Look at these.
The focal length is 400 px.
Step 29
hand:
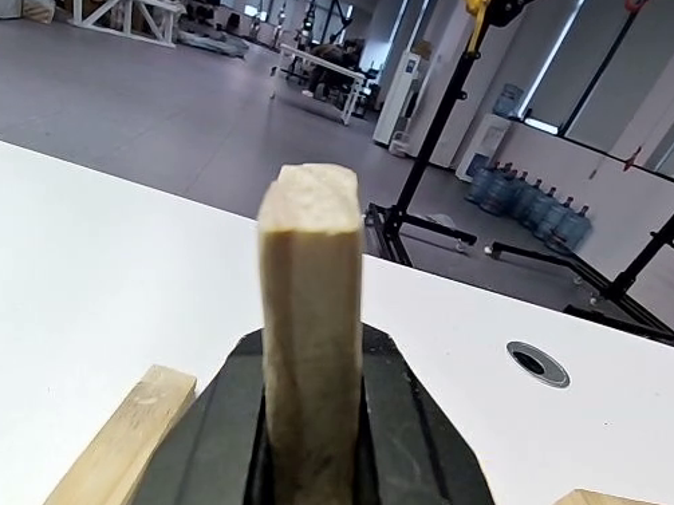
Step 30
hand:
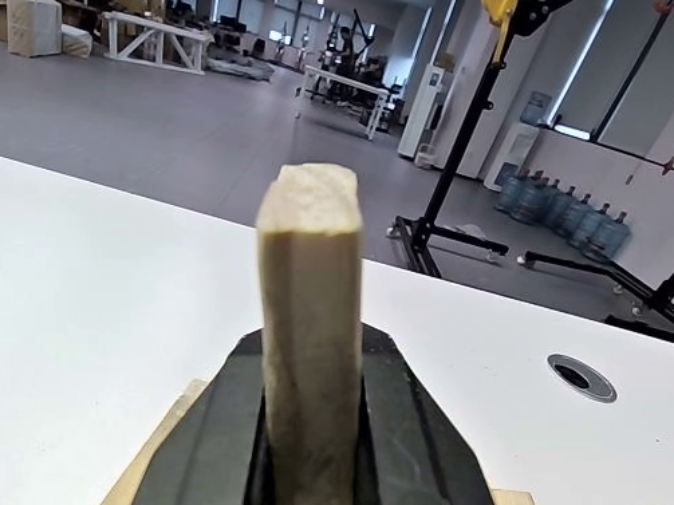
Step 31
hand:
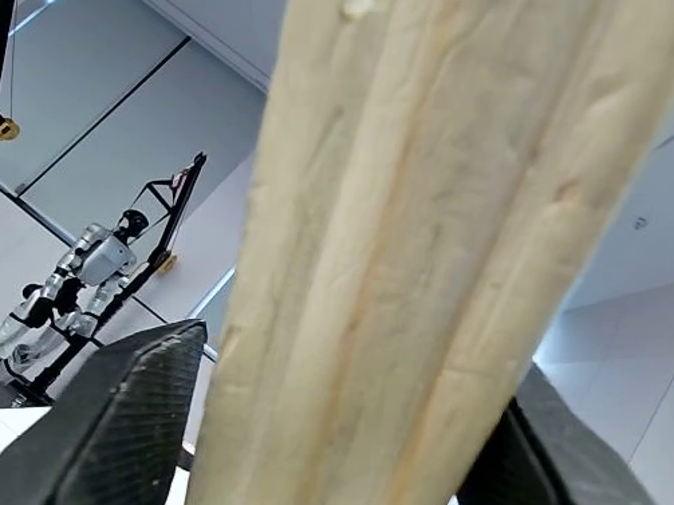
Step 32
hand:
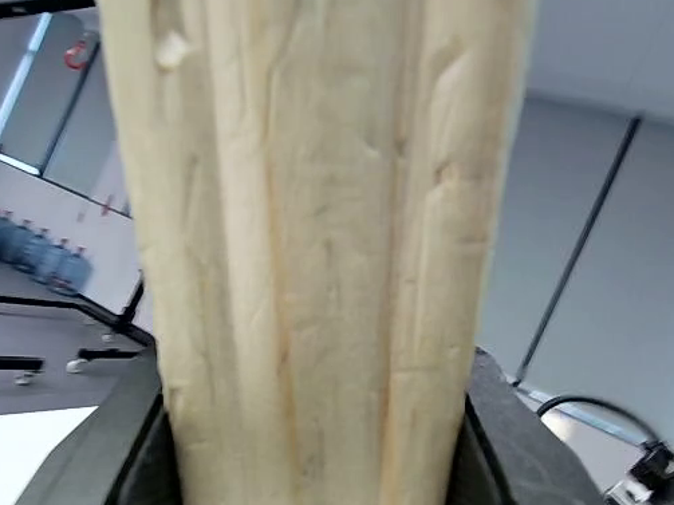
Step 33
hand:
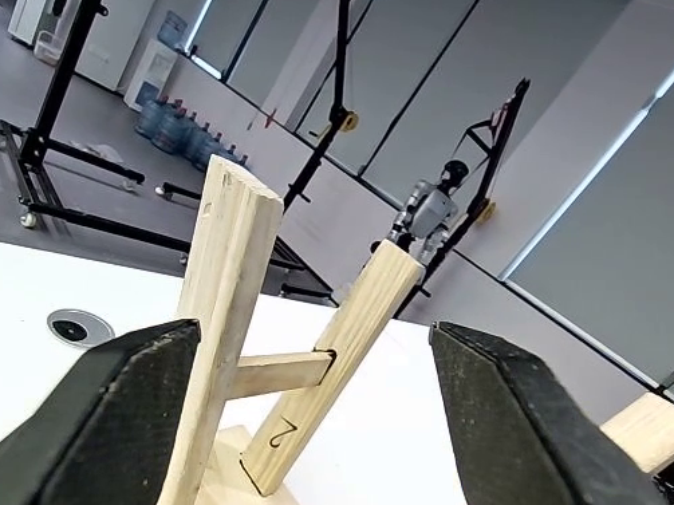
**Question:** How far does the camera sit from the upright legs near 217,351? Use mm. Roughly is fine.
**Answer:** From the viewpoint of this photo, the upright legs near 217,351 are 178 millimetres away.

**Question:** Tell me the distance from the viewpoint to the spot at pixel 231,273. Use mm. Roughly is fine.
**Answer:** The camera sees the spot at pixel 231,273 at a depth of 166 millimetres.

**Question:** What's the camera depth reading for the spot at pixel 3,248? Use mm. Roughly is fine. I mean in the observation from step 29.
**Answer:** The range from the camera to the spot at pixel 3,248 is 263 millimetres.

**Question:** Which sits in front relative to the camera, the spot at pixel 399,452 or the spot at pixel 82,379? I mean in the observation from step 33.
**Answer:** Looking at the spot at pixel 399,452 and the spot at pixel 82,379, the camera sits closer to the spot at pixel 82,379.

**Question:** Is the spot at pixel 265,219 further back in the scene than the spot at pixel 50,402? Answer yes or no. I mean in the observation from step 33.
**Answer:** Yes

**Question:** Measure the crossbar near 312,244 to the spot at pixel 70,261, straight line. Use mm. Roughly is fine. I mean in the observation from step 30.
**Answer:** The distance separating the crossbar near 312,244 and the spot at pixel 70,261 is roughly 308 millimetres.

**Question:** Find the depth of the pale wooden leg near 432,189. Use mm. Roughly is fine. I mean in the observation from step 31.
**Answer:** Judging by eye, the pale wooden leg near 432,189 is 58 millimetres from the camera.

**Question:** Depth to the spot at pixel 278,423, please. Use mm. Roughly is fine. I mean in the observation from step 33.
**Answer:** In camera coordinates, the spot at pixel 278,423 has a depth of 304 millimetres.

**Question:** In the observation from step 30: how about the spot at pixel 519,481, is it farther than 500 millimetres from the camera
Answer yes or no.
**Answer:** No

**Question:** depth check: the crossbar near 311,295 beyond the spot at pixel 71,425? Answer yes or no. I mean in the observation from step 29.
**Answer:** No

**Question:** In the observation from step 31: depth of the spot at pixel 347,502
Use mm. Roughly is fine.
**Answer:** In camera coordinates, the spot at pixel 347,502 has a depth of 66 millimetres.

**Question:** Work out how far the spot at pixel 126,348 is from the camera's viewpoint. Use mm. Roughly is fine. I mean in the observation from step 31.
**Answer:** The spot at pixel 126,348 sits 75 millimetres from the camera.

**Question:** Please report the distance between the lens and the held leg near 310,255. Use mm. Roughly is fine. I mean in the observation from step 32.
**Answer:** Relative to the camera, the held leg near 310,255 sits at a depth of 55 millimetres.

